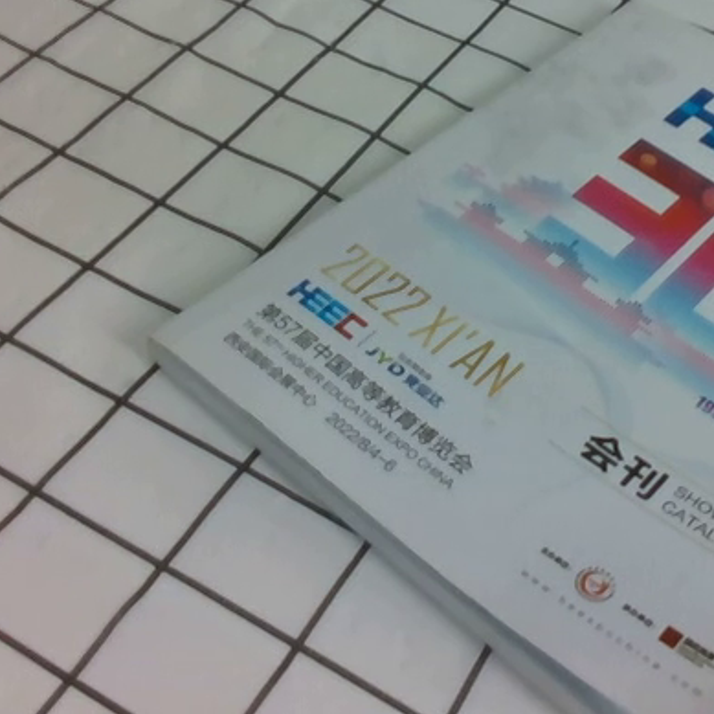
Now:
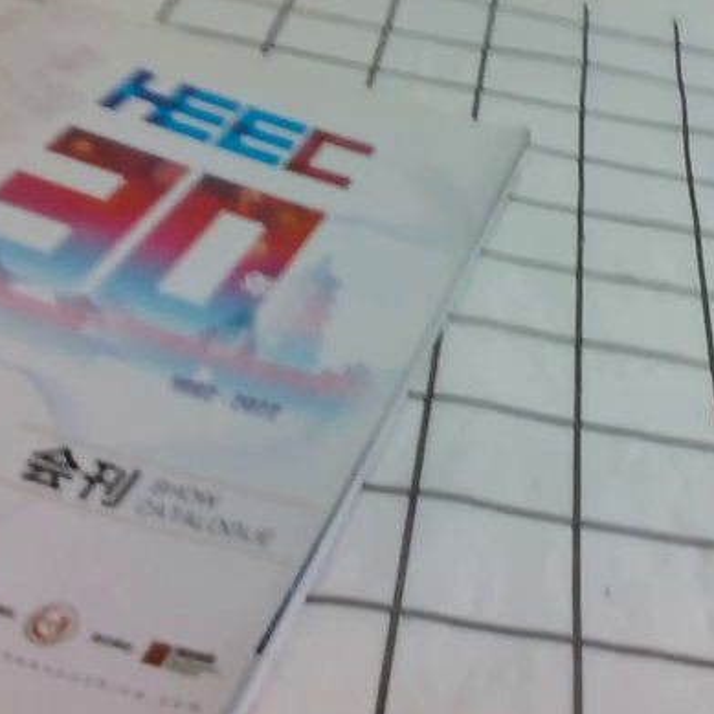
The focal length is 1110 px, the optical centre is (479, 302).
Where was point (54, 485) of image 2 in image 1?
[603, 468]
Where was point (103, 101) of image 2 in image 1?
[669, 118]
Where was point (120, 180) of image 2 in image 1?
[674, 198]
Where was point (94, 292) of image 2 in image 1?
[645, 302]
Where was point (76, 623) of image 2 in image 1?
[613, 590]
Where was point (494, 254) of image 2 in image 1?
out of view
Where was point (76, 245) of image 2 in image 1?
[635, 254]
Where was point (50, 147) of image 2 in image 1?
[622, 157]
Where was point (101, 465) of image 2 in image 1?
[639, 461]
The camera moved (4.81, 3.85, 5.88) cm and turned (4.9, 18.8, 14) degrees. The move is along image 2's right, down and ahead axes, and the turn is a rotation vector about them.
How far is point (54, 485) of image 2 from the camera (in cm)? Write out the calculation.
Same point in image 1: (603, 468)
Lens distortion: small
With the camera's turn undone = (603, 468) rotated by (-4.9, -18.8, -14) degrees = (287, 578)
Disparity in x = 287 - 54 = 233 px
Pixels from centre = 287 - 479 = -192 px
Depth = (focal length * move right - pixels from centre * move ahead) / disparity = (1110 * 4.81 - (-192) * 5.88) / 233 = (5339.1 - (-1128.96)) / 233 = 6468.06 / 233 = 27.8 cm
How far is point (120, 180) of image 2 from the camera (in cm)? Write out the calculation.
Same point in image 1: (674, 198)
Lens distortion: small
With the camera's turn undone = (674, 198) rotated by (-4.9, -18.8, -14) degrees = (291, 294)
Disparity in x = 291 - 120 = 171 px
Pixels from centre = 291 - 479 = -188 px
Depth = (focal length * move right - pixels from centre * move ahead) / disparity = (1110 * 4.81 - (-188) * 5.88) / 171 = (5339.1 - (-1105.44)) / 171 = 6444.54 / 171 = 37.7 cm
